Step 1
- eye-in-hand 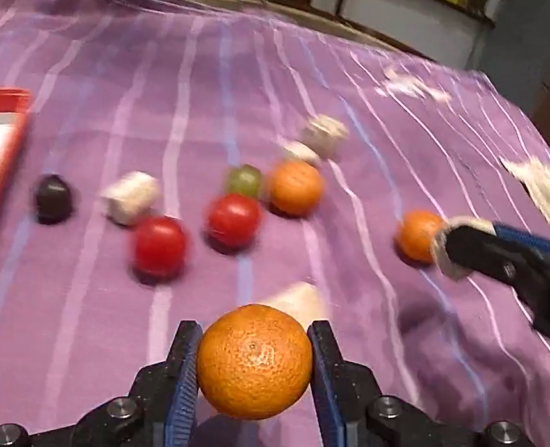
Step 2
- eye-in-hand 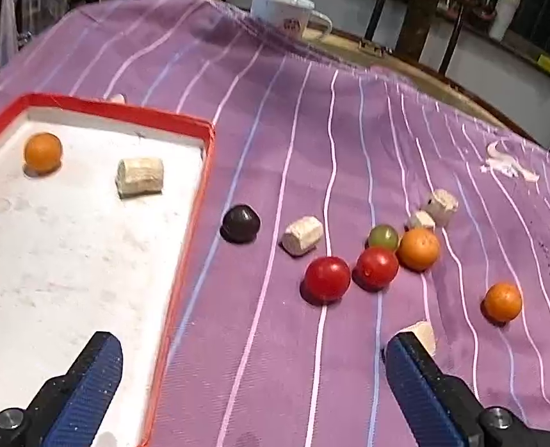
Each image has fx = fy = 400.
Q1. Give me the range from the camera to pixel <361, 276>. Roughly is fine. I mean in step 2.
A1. About 29 centimeters.

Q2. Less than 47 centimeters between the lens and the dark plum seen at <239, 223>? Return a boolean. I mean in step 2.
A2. True

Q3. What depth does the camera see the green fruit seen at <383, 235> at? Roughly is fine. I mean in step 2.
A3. About 31 centimeters.

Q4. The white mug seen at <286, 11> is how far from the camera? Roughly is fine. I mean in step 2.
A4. About 55 centimeters.

